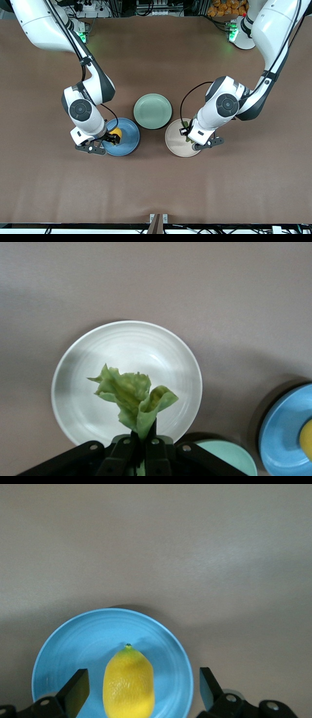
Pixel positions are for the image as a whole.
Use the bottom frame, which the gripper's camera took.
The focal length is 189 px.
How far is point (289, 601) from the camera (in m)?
0.257
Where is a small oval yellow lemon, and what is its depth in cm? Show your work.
Pixel: (128, 684)
Edge pixels: (103, 680), (153, 680)
Size in the image = 153 - 103 = 50 px
Physical size: about 5.7 cm
Depth = focal length * physical size / size in the image = 189 * 5.7 / 50 = 21.5 cm
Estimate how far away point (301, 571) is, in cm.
25.4
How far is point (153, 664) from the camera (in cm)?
25.2
